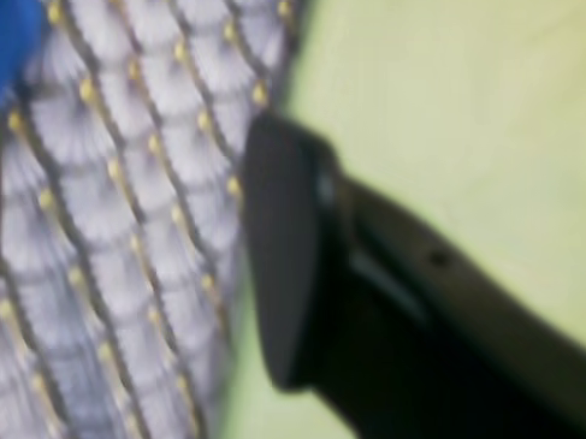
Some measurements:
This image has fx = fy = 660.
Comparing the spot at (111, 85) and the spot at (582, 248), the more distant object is the spot at (582, 248).
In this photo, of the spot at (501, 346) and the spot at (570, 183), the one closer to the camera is the spot at (501, 346).
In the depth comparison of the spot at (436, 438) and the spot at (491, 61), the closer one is the spot at (436, 438).
